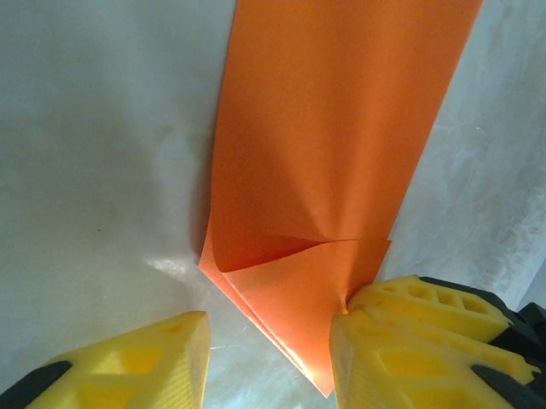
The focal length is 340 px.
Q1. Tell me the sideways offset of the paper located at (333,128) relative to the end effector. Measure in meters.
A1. It's 0.019m right.

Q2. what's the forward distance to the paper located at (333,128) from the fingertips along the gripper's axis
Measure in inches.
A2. Looks like 1.3in.

